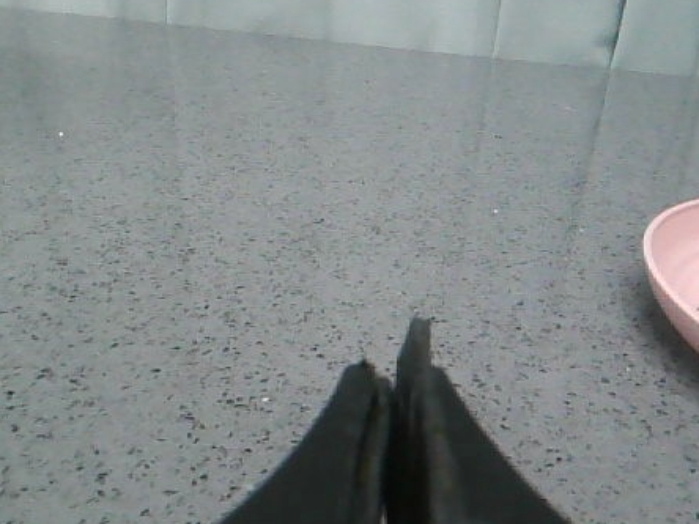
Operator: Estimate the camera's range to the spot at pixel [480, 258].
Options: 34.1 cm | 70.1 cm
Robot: 34.1 cm
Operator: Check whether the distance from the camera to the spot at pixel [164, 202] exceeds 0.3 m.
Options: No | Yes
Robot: Yes
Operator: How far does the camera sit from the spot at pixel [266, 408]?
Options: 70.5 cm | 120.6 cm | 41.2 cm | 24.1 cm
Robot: 24.1 cm
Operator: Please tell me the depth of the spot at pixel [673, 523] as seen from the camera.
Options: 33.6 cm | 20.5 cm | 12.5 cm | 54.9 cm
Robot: 20.5 cm
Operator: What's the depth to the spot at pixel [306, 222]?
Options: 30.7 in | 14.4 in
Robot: 14.4 in
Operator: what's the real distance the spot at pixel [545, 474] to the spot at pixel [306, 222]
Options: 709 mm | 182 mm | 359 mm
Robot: 182 mm
